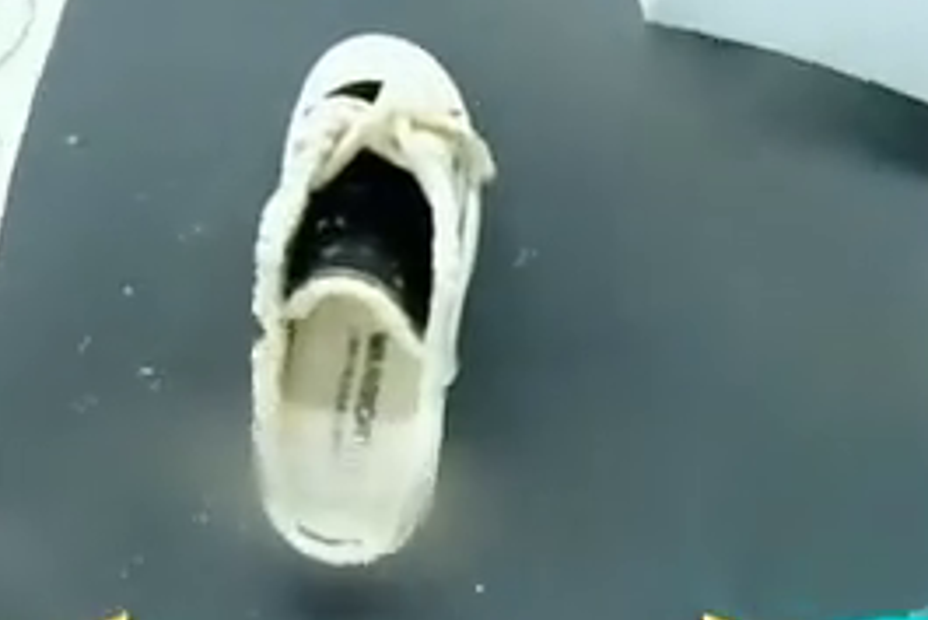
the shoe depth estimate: 291 millimeters
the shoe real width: 84 millimeters
